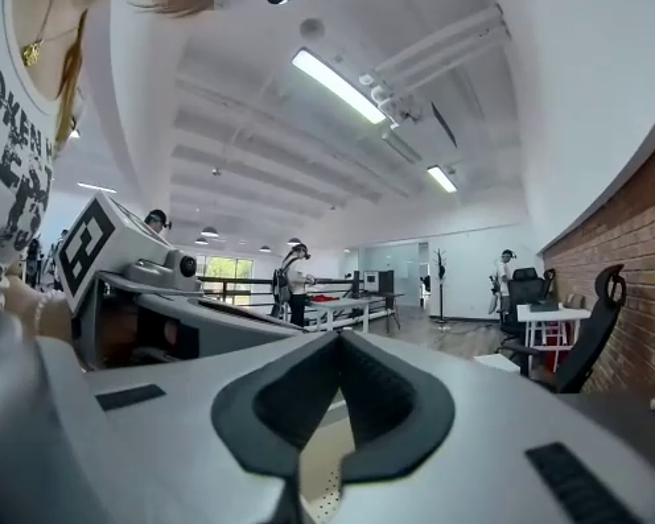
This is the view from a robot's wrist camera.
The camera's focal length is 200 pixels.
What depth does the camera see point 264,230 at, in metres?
6.093
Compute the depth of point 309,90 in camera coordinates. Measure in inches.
80.6
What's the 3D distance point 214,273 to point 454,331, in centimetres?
639.0
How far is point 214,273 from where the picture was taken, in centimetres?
568.1
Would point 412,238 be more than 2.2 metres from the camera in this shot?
Yes
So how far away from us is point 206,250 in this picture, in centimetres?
578.7
